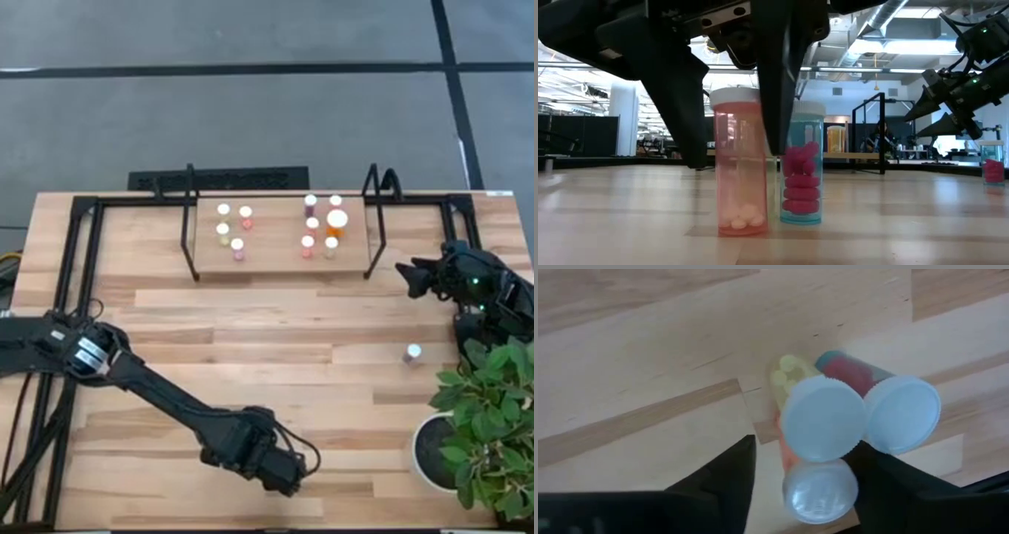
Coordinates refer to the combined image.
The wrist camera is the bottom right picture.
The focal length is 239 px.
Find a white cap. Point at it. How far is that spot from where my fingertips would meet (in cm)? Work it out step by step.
Where the fingertips would meet: at (798, 445), depth ≈ 11.0 cm
White cap: at (820, 488), depth ≈ 7.6 cm
Forward = object depth - fingertip depth = 7.6 - 11.0 = -3.4 cm
Right of the fingertips ≈ 0.4 cm
Down from the fingertips ≈ 0.8 cm
Distance = sqrt(forward^2 + right^2 + down^2) = sqrt((-3.4)^2 + 0.4^2 + 0.8^2) = 3.5 cm
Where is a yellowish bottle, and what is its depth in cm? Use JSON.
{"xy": [823, 419], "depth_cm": 6.8}
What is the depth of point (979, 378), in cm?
15.0
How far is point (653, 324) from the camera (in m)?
0.11
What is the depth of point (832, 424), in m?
0.07
